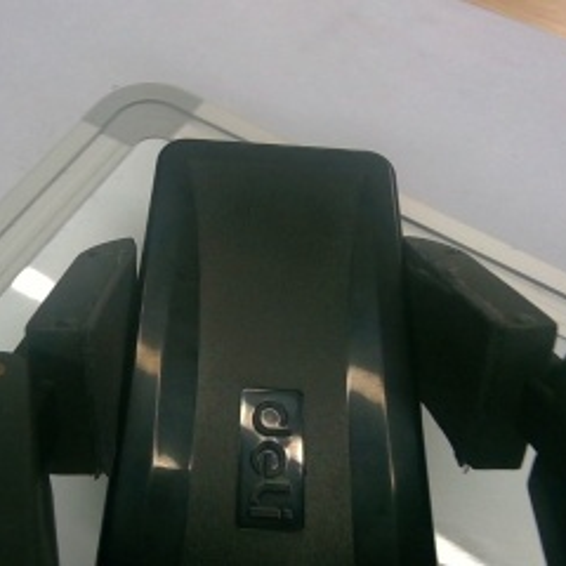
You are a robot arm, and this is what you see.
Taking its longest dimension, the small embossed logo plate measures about 2 cm.
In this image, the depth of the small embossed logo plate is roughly 7 cm.
